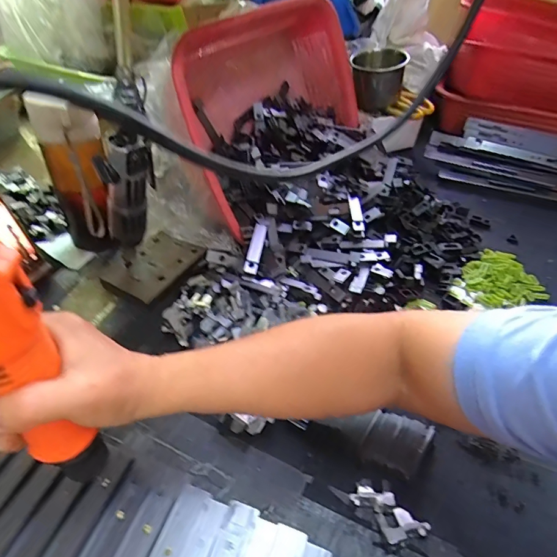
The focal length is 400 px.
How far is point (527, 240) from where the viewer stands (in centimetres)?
59.3

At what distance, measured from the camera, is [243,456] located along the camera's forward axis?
0.367 metres

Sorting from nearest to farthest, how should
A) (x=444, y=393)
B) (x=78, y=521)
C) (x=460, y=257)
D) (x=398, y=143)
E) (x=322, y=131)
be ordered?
(x=444, y=393)
(x=78, y=521)
(x=460, y=257)
(x=322, y=131)
(x=398, y=143)

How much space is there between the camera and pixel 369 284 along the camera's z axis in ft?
1.652

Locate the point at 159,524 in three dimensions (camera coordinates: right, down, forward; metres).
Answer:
(-0.094, 0.195, 0.313)

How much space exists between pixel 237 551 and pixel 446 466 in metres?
0.192

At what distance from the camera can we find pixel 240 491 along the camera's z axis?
34.4 centimetres

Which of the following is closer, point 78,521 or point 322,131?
point 78,521

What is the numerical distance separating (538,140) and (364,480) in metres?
0.739

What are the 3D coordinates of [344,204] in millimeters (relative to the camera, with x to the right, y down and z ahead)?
(95, -107, 571)

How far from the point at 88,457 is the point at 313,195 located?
427 mm

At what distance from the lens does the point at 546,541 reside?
32.0 cm

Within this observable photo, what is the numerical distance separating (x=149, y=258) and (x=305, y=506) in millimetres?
356

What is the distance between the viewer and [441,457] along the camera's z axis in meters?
0.356

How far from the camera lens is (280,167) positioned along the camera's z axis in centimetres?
58.8

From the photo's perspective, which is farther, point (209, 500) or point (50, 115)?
point (50, 115)

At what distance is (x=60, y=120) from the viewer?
1.443 feet

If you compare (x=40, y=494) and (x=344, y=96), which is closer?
(x=40, y=494)

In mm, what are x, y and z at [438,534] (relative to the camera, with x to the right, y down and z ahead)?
(130, 207, 322)

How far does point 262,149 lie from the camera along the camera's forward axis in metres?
0.599

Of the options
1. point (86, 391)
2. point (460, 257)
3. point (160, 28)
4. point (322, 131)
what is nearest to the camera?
point (86, 391)

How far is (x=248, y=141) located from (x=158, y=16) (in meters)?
0.599

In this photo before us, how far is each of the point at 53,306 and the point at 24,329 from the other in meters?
0.344
